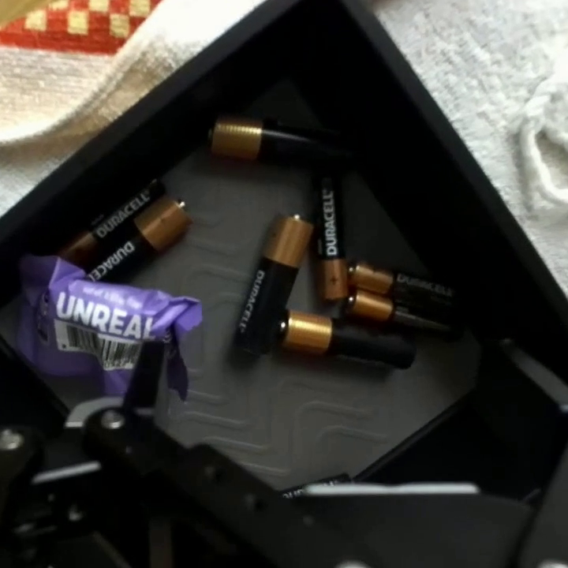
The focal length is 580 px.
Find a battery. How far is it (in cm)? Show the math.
Location: (286, 243)
Opposite edges: (249, 352), (296, 214)
Size in pixels = √((296 - 249)² + (352 - 214)²) = 146 px
True size ≈ 5.0 cm
Distance = focal length · true size / size in pixels = 580 · 5.0 / 146 = 19.9 cm
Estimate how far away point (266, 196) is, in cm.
20.4
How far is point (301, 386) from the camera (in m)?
0.220
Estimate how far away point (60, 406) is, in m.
0.215
